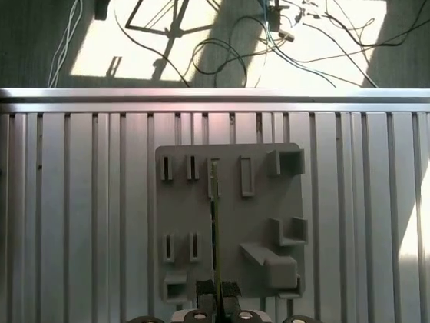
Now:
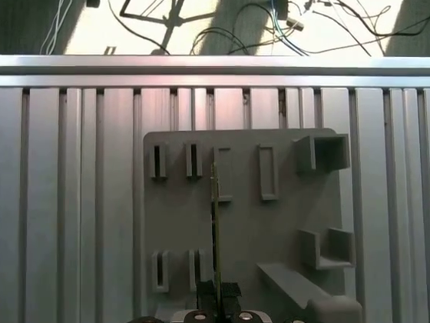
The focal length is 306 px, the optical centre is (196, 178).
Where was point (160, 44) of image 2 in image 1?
[163, 54]
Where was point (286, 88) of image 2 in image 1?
[262, 112]
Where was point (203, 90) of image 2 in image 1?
[200, 114]
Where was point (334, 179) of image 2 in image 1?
[297, 180]
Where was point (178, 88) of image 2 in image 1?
[181, 112]
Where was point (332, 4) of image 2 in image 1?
[320, 17]
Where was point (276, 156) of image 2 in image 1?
[253, 164]
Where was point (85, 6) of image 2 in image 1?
[93, 19]
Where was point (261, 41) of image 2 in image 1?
[255, 51]
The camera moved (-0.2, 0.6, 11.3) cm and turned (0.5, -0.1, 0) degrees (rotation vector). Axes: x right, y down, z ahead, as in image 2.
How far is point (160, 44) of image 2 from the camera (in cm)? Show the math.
In image 1: (163, 54)
Lens distortion: small
Corrected for the turn = (163, 54) rotated by (-0.5, 0.1, 0) degrees = (164, 57)
Disparity in y = 57 - 44 = 13 px
Pixels from centre = 57 - 178 = -121 px
Depth = (focal length × move down - pixels from centre × move ahead) / disparity = (306 × 0.6 - (-121) × 11.3) / 13 = (183.6 - (-1367.3)) / 13 = 1550.9 / 13 = 119.3 cm
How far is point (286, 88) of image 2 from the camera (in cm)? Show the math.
In image 1: (262, 112)
Lens distortion: small
Corrected for the turn = (262, 112) rotated by (-0.5, 0.1, 0) degrees = (262, 115)
Disparity in y = 115 - 88 = 27 px
Pixels from centre = 115 - 178 = -63 px
Depth = (focal length × move down - pixels from centre × move ahead) / disparity = (306 × 0.6 - (-63) × 11.3) / 27 = (183.6 - (-711.9)) / 27 = 895.5 / 27 = 33.2 cm
